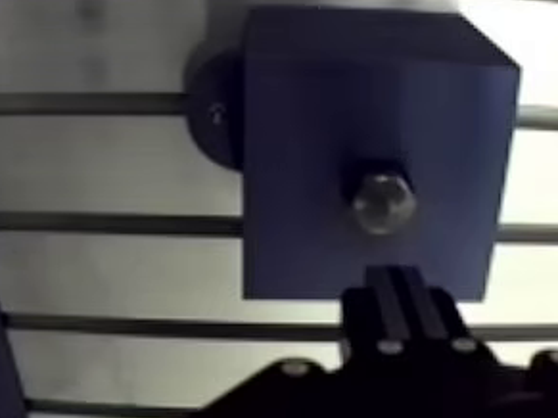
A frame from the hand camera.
the block at [307, 87] z distance from camera: 190mm
direct distance the point at [302, 140]–the block at [307, 87]: 15mm
distance camera to the point at [432, 196]: 203mm
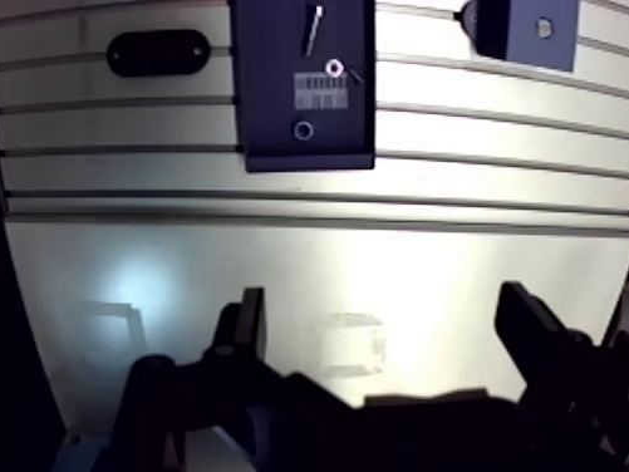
the dark rectangular tray at [270, 124] z distance from camera: 462mm
direct distance the point at [288, 39]–the dark rectangular tray at [270, 124]: 86mm
distance camera to the point at [204, 67]: 440mm
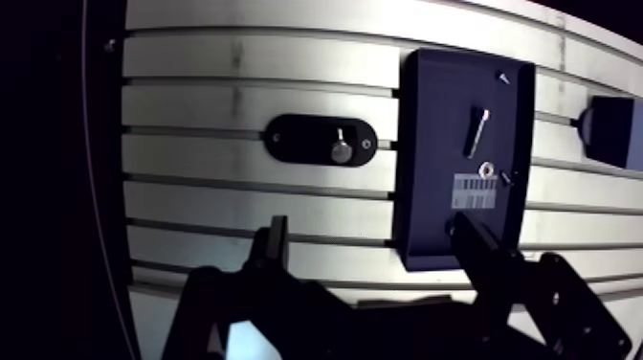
the point at [242, 141] z distance from camera: 343mm
direct distance the point at [422, 56]–the desk at [210, 106]: 204mm
distance camera to the dark tray at [432, 144]: 335mm
